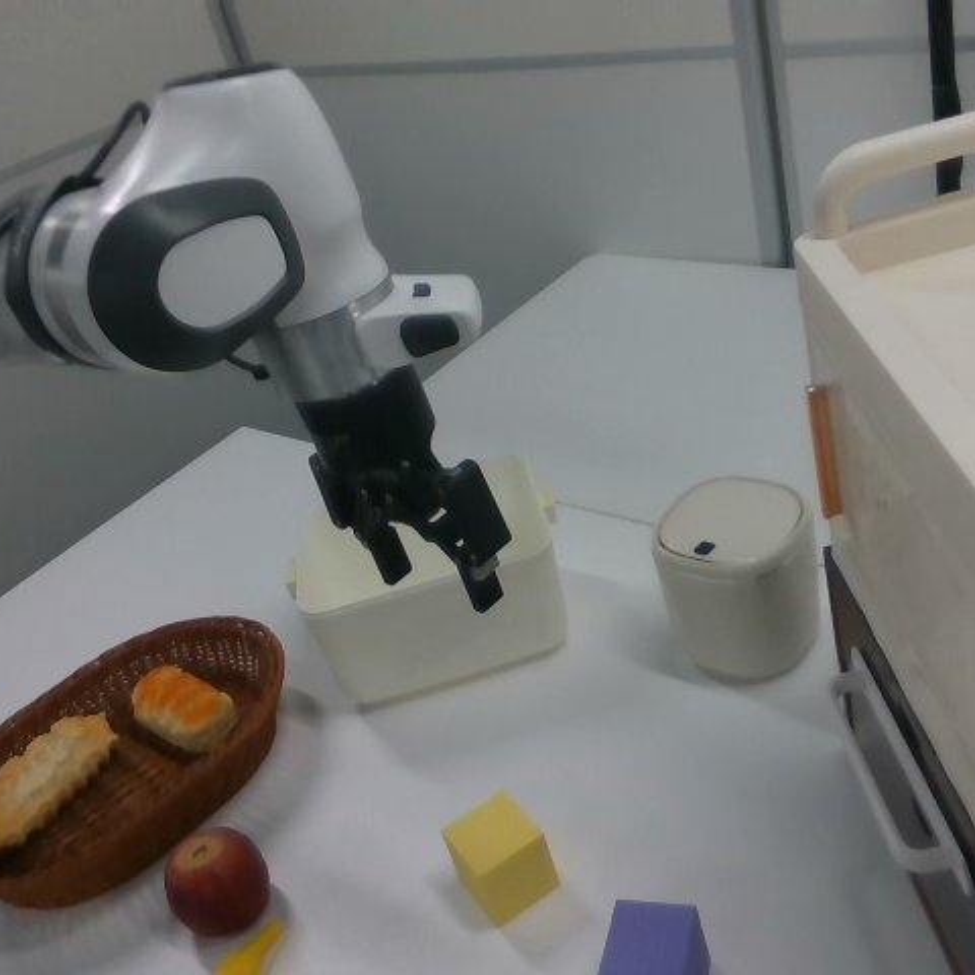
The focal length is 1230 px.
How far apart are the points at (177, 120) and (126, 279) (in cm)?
9.4
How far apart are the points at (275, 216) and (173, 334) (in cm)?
8.3
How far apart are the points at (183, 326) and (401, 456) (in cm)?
16.9
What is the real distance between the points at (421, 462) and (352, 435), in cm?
4.6
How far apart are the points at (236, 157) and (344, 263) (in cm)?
8.2
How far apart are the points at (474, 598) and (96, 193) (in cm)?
32.1
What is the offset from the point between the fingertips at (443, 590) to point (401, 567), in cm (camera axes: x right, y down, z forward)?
-3.2, -1.3, 2.8
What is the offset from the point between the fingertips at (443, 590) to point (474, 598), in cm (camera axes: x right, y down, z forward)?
2.3, 0.1, -4.4
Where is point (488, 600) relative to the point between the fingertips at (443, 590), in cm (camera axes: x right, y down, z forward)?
3.2, 0.3, -4.6
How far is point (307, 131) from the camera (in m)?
0.653
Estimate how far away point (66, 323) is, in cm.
62.7
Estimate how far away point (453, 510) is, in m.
0.730
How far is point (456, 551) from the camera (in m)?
0.755
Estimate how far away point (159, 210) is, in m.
0.599
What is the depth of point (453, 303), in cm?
69.8
